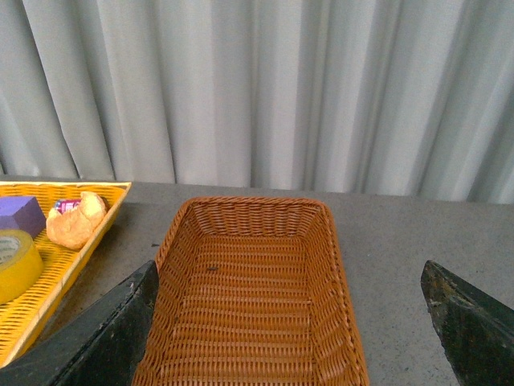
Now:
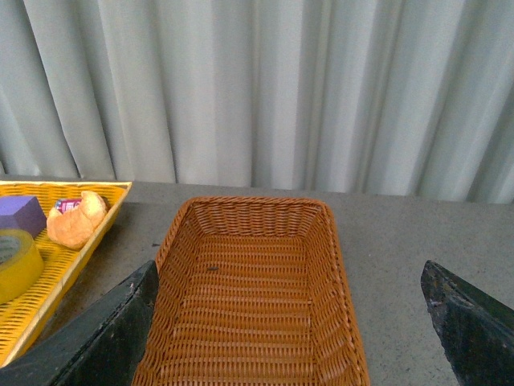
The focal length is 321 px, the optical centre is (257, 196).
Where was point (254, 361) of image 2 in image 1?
[253, 361]
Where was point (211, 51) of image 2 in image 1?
[210, 51]
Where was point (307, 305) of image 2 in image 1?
[307, 305]
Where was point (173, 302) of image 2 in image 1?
[172, 302]
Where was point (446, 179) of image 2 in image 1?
[444, 179]
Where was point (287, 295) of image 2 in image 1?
[287, 295]
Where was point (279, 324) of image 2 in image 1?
[279, 324]
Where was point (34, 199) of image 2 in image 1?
[34, 199]
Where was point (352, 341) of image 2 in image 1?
[352, 340]
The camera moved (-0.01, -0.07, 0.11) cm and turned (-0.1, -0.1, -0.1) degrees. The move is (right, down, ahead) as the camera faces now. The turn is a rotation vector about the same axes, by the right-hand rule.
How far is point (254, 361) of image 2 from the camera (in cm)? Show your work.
In image 1: (253, 361)
Lens distortion: small
Corrected for the turn = (253, 361) rotated by (0.1, 0.1, 0.1) degrees = (253, 360)
Disparity in x = 253 - 254 = -1 px, too small to triangulate
Depth ≈ 34.7 cm
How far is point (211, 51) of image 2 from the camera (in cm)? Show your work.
In image 1: (210, 51)
Lens distortion: small
Corrected for the turn = (210, 51) rotated by (0.1, 0.1, 0.1) degrees = (211, 50)
Disparity in y = 50 - 51 = -1 px, too small to triangulate
Depth ≈ 55.9 cm
